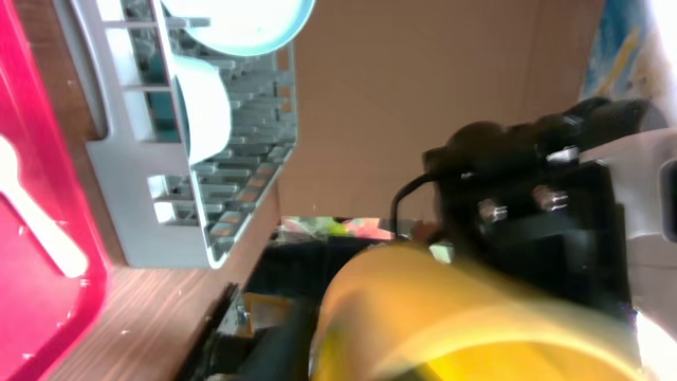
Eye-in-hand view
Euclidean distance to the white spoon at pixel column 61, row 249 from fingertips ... 31.8cm.
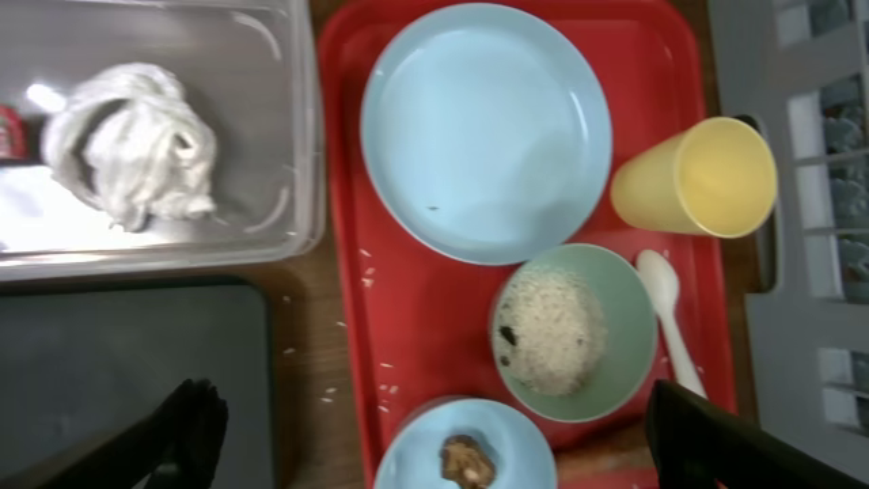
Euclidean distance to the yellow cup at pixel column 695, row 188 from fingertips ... 30.7cm.
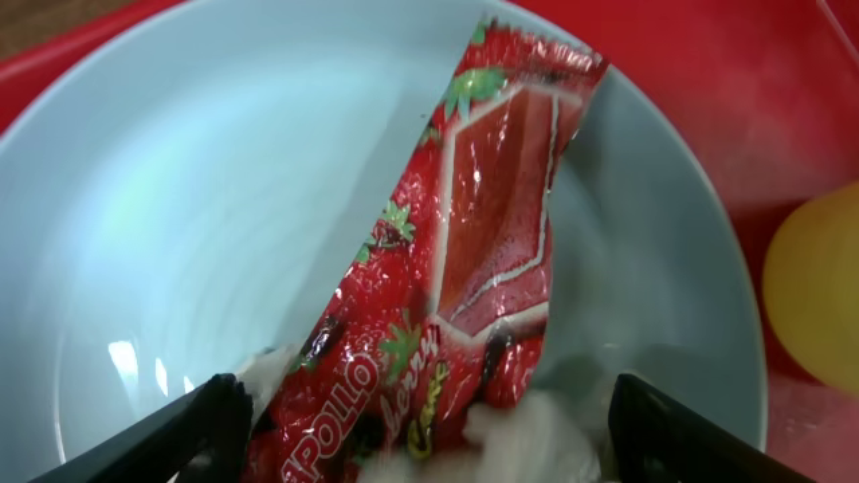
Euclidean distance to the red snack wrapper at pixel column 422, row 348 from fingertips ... 1.8cm.
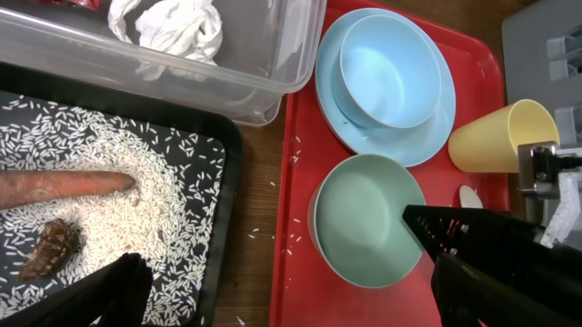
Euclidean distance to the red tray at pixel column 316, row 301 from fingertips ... 21.3cm.
